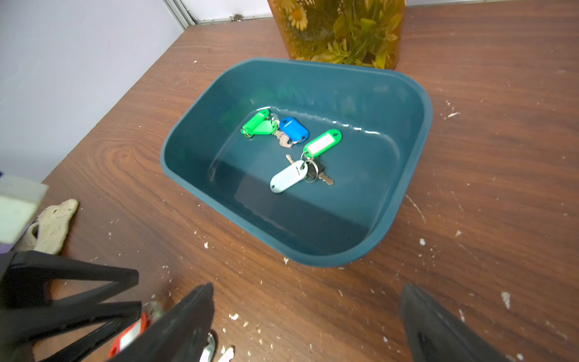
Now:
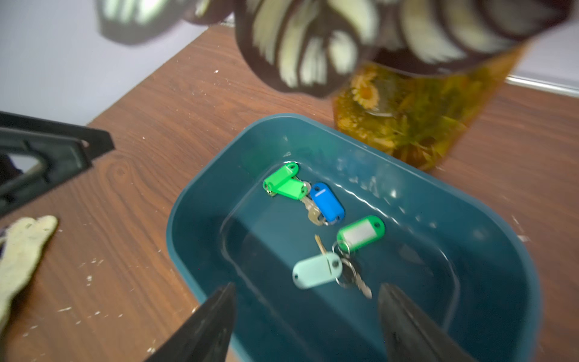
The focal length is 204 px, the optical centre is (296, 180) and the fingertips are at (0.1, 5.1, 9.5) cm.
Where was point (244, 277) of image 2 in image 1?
[232, 198]
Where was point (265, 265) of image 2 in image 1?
[248, 186]
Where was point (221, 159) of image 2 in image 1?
[197, 109]
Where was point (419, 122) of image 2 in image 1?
[356, 40]
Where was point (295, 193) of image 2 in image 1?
[267, 130]
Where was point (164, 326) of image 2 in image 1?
[173, 248]
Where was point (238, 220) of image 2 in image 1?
[223, 161]
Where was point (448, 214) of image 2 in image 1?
[380, 96]
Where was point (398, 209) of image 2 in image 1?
[351, 115]
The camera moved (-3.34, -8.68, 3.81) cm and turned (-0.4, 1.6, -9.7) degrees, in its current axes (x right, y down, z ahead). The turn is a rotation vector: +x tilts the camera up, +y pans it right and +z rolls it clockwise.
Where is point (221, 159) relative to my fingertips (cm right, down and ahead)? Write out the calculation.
Same point in image 1: (197, 109)
Lens distortion: small
With the camera's turn undone = (197, 109) rotated by (0.4, -1.6, 9.7) degrees = (203, 90)
Disparity in y = 90 − 159 = -69 px
Pixels from centre = 90 − 180 = -90 px
Depth = (focal length × move down − pixels from centre × move ahead) / disparity = (204 × (-8.68) − (-90) × 3.81) / (-69) = (-1770.72 − (-342.9)) / (-69) = -1427.82 / (-69) = 20.7 cm
Right of the camera = (x − centre x) × depth / focal length = (221 − 296) × 20.7 / 204 = -7.6 cm
Down from the camera = (y − centre y) × depth / focal length = (159 − 180) × 20.7 / 204 = -2.1 cm
From the fingertips = (right, down, depth) − fingertips = (-7.6, -2.1, 20.7) − (0.1, 5.1, 9.5) = (-7.7, -7.2, 11.2) cm
Between the fingers? no
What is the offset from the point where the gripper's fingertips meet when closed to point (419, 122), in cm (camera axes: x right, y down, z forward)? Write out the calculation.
Same point in image 1: (356, 40)
Lens distortion: small, but non-square pixels can throw off triangulation
Depth by eye ≈ 18.0 cm
Right of the camera ≈ 10.8 cm
Down from the camera ≈ -4.8 cm
From the fingertips = (right, down, depth) − fingertips = (10.8, -4.8, 18.0) − (0.1, 5.1, 9.5) = (10.7, -9.9, 8.5) cm
Between the fingers? no
